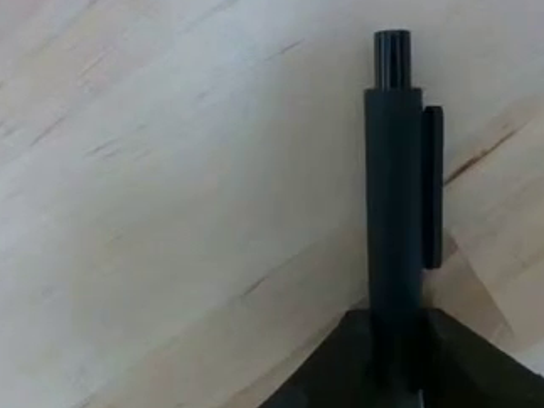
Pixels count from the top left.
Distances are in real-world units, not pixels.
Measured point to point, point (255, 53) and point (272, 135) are 0.014 metres apart.
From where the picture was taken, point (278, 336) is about 0.104 metres away.
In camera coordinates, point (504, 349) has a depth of 0.100 metres.
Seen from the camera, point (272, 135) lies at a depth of 0.096 metres.
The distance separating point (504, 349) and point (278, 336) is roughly 0.044 metres.
